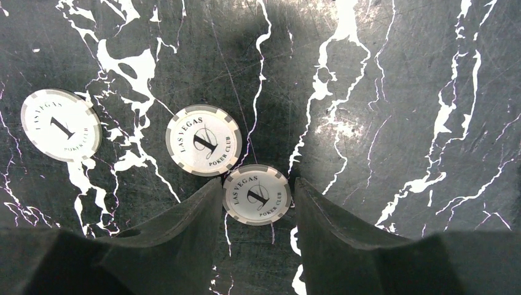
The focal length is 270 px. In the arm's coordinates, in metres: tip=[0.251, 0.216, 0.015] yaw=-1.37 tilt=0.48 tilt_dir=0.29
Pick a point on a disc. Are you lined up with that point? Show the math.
Disc: at (257, 193)
Where the gripper would land: (257, 184)
Gap right in the picture ≈ 0.000 m
Gap up in the picture ≈ -0.006 m
Picture right, in the arm's axes = (cos(yaw), sin(yaw)) = (cos(-1.37), sin(-1.37)) = (0.199, -0.980)
Picture up, in the arm's axes = (-sin(yaw), cos(yaw)) = (0.980, 0.199)
Move = gap right × picture right + gap up × picture up = 0.000 × (0.199, -0.980) + (-0.006) × (0.980, 0.199) = (-0.006, -0.001) m
Target = tip + move = (0.251, 0.216) + (-0.006, -0.001) = (0.245, 0.215) m
Distance to move = √((-0.006)² + (-0.001)²) = 0.006 m
Lined up (within 0.02 m)? 0.006 < 0.02, so yes
